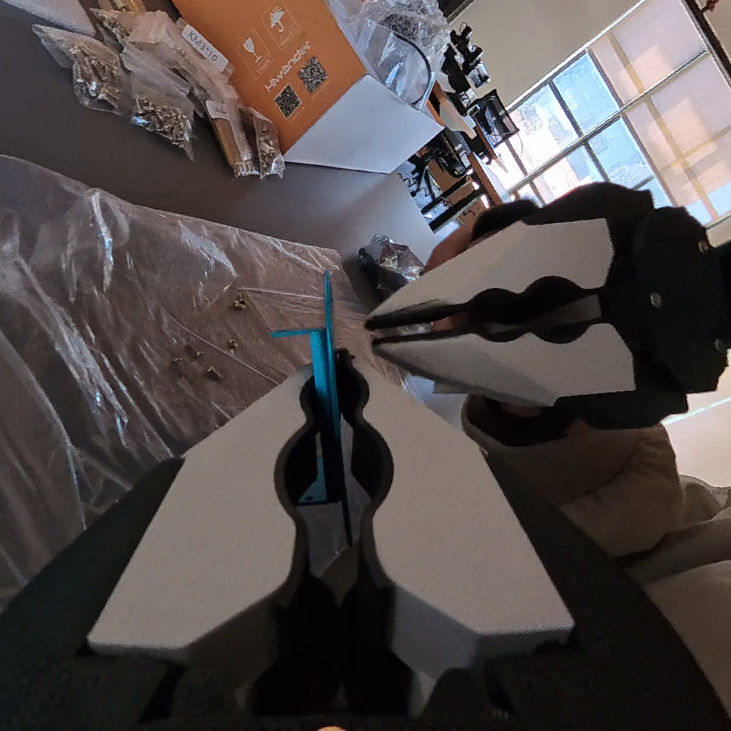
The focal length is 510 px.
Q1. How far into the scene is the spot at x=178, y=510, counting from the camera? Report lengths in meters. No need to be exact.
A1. Roughly 0.08 meters.

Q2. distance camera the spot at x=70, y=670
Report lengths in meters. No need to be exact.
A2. Roughly 0.06 meters.

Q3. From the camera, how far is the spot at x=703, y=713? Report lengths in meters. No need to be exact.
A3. Roughly 0.06 meters.

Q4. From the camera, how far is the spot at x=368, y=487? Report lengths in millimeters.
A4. Roughly 107 millimeters.

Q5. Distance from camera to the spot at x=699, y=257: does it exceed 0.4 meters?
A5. No.

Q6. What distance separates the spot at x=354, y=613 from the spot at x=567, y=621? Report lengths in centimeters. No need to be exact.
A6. Roughly 15 centimeters.

